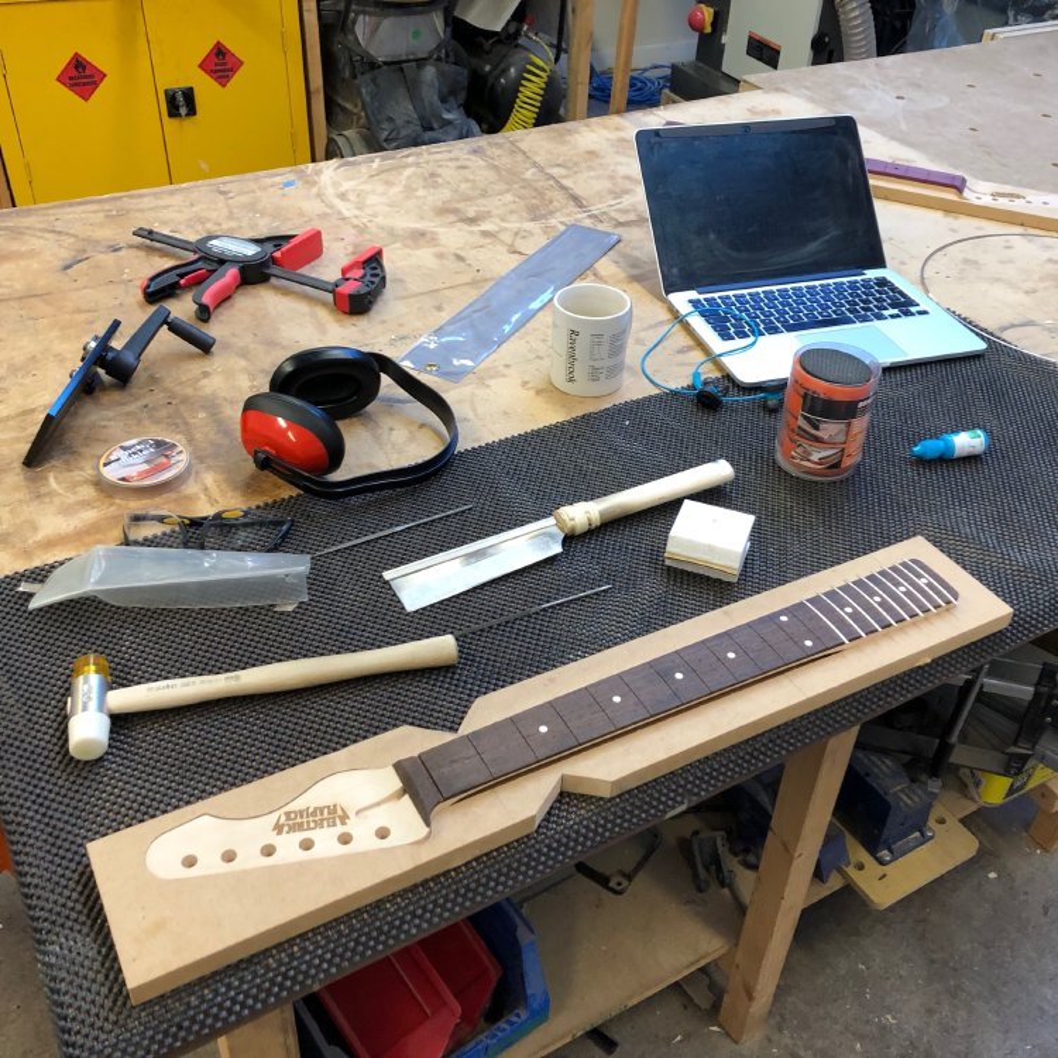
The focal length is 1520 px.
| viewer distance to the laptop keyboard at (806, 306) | 5.1 ft. |
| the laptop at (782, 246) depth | 5.3 ft. |
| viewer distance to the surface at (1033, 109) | 7.1 ft. |
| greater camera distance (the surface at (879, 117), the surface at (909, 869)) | The surface at (879, 117). |
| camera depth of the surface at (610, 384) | 4.8 ft. |
